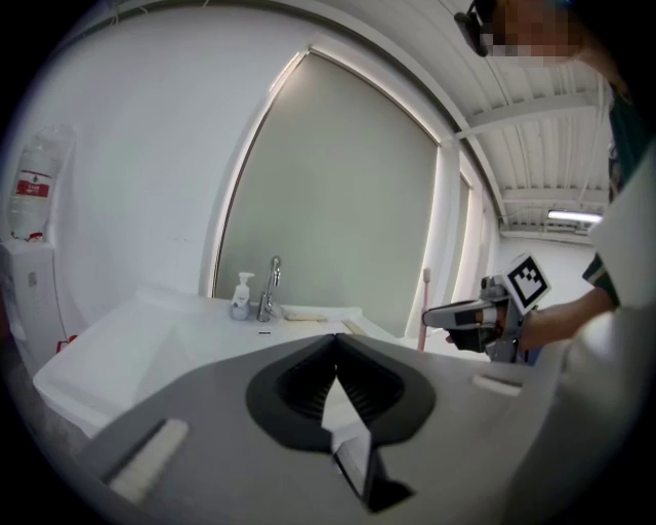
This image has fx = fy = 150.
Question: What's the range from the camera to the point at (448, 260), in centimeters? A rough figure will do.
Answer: Roughly 124 cm.

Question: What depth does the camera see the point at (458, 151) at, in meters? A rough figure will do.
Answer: That's 1.20 m.

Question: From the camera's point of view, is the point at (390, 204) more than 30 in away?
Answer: yes

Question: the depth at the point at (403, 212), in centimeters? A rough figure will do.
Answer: 109 cm.

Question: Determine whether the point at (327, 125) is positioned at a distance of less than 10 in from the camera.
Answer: no

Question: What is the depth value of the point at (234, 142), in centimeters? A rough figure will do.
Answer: Estimated at 43 cm.

